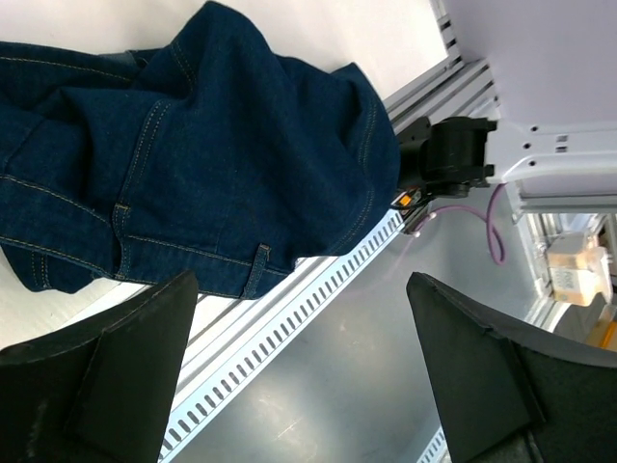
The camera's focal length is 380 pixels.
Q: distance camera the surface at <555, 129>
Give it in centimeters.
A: 36.4 cm.
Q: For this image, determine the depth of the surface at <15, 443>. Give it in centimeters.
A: 6.1 cm.
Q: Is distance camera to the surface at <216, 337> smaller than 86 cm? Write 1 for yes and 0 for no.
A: 1
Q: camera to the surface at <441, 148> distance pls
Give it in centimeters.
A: 41.7 cm.
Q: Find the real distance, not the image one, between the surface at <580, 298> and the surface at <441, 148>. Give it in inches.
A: 25.2 in.
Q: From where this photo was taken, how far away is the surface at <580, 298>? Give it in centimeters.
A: 81.1 cm.
